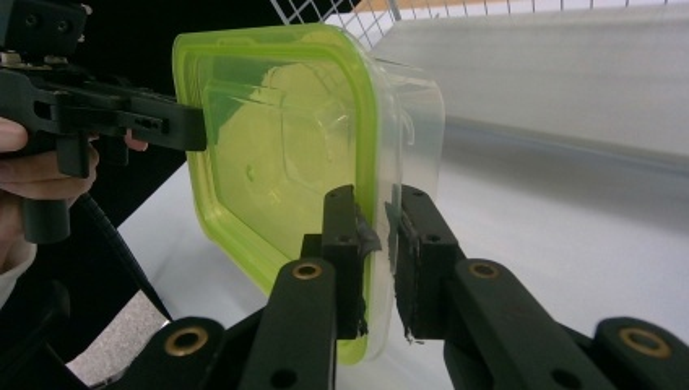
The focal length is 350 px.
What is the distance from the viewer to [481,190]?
279 millimetres

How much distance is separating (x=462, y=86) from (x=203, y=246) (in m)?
0.32

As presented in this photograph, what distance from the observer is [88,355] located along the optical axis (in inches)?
55.36

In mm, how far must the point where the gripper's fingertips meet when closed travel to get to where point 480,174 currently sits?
206

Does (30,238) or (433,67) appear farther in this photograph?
(433,67)

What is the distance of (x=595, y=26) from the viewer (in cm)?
30.5

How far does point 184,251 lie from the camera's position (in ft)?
1.32

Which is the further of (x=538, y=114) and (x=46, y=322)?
(x=46, y=322)

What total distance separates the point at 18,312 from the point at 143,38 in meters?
0.90

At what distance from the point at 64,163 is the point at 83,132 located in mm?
24

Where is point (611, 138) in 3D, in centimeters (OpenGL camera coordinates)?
(18.3, 3.8, -23.9)

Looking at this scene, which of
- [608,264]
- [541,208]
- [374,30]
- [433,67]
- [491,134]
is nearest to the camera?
[608,264]

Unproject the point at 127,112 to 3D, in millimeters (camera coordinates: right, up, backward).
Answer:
(-116, 44, -188)

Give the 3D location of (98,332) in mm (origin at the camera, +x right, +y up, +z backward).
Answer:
(-846, -475, -1208)

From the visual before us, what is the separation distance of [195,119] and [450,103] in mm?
233

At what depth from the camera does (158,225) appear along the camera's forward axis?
18.16 inches

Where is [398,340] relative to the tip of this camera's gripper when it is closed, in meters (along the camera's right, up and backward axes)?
(0.028, -0.092, -0.126)

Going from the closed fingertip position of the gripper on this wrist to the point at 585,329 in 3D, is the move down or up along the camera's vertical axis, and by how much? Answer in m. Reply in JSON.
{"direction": "down", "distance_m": 0.068}

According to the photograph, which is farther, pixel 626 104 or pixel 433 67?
pixel 433 67

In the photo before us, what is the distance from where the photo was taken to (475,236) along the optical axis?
0.849 ft

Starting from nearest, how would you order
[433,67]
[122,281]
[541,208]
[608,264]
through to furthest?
[608,264]
[541,208]
[433,67]
[122,281]

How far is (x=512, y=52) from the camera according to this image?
1.097ft

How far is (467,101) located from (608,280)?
7.32 inches

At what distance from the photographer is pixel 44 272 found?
40.92 inches

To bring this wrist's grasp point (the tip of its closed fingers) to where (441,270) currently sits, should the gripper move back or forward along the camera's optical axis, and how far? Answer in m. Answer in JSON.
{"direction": "back", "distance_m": 0.039}

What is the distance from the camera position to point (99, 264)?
113.7cm
